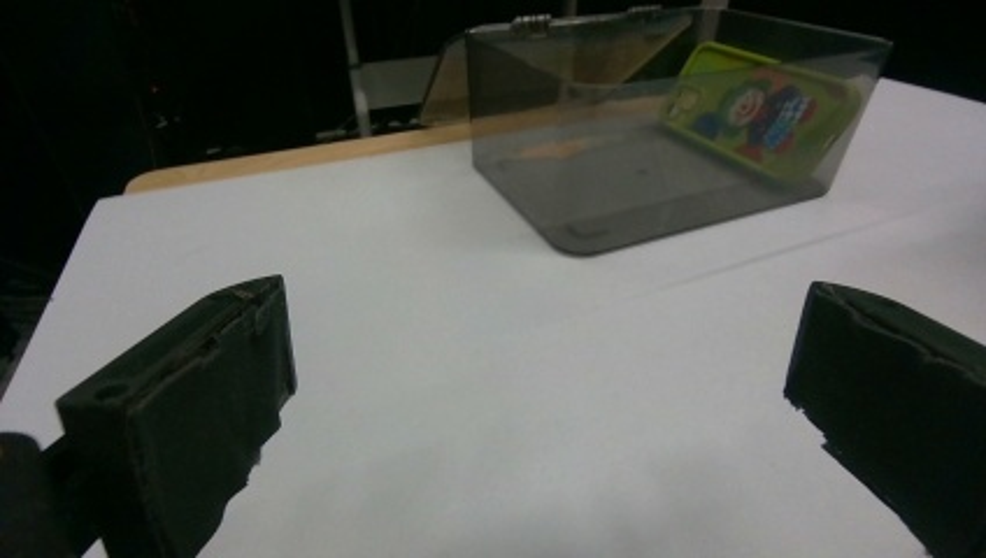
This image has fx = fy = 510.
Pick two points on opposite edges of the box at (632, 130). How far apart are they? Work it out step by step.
True span ≈ 25.3 cm
Edge pixels: (474, 142), (859, 114)
Span in the image = √((859 - 474)² + (142 - 114)²) = 386 px
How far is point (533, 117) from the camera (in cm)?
28.5
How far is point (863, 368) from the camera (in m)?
0.07
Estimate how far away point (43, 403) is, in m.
0.21
